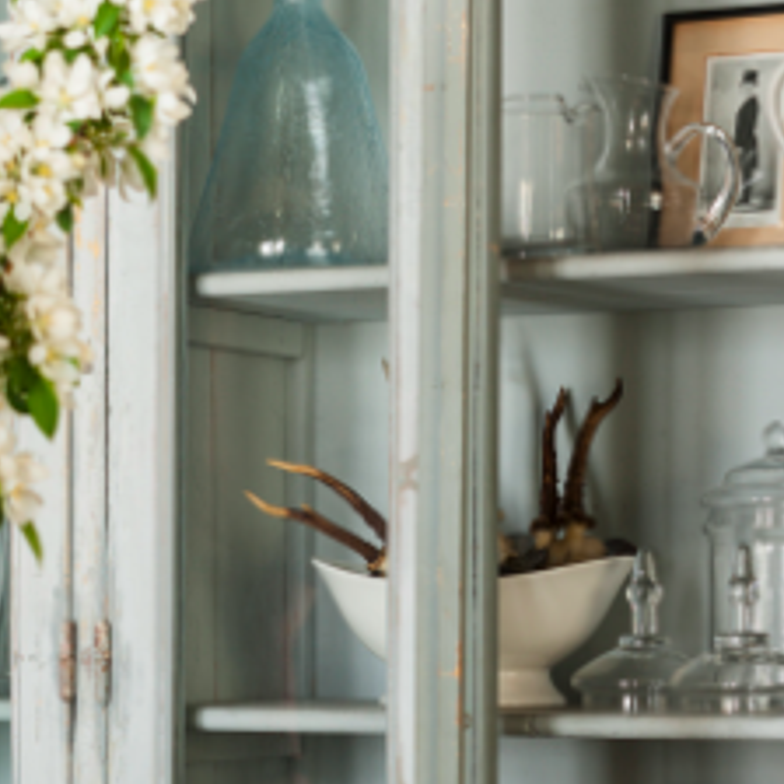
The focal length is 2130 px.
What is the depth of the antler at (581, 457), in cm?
215.4
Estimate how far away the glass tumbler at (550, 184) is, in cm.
201.2
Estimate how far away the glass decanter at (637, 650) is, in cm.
202.5
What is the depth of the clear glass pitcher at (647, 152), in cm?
202.1
